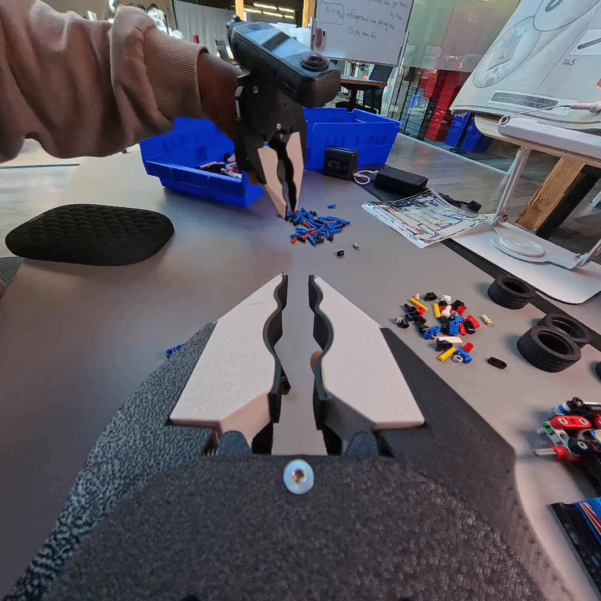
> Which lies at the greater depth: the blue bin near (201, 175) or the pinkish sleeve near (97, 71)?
blue bin
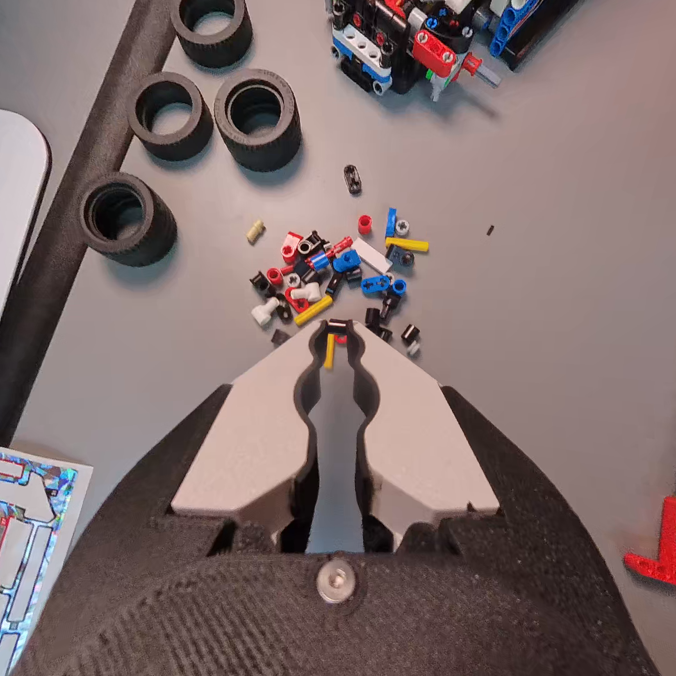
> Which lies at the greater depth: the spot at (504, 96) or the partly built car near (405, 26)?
spot at (504, 96)
